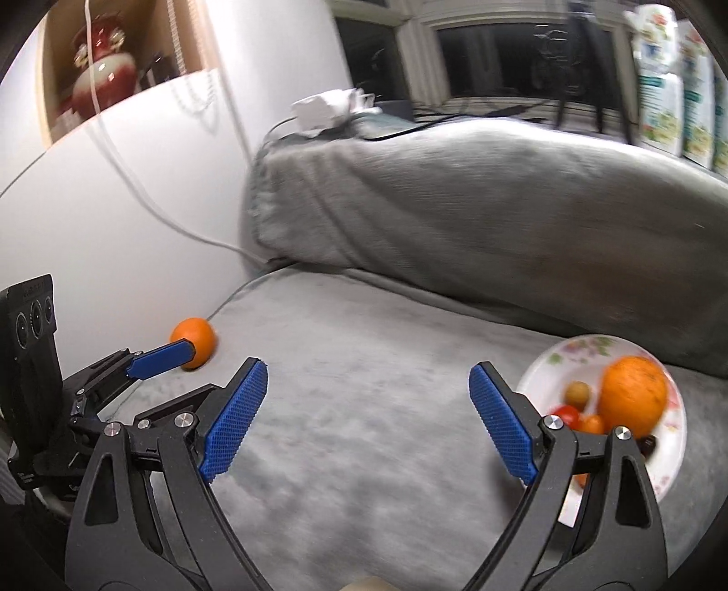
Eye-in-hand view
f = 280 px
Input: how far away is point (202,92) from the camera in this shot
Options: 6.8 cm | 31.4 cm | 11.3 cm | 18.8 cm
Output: 31.4 cm
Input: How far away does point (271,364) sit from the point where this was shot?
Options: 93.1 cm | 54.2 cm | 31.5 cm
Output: 31.5 cm
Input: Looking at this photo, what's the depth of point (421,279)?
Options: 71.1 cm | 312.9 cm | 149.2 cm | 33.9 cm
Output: 33.9 cm
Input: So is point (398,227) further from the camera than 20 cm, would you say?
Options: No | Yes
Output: Yes
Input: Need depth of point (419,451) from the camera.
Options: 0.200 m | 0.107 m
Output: 0.200 m
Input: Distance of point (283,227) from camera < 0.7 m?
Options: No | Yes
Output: Yes
